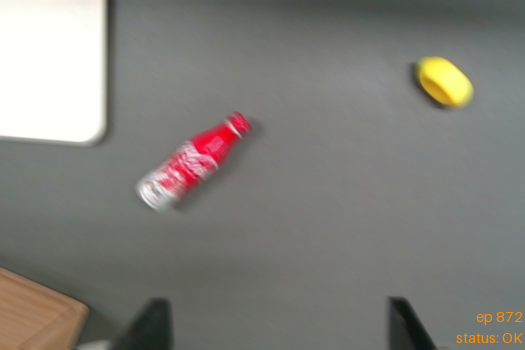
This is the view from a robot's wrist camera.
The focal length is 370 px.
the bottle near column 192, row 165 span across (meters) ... 0.053
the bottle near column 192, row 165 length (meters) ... 0.194
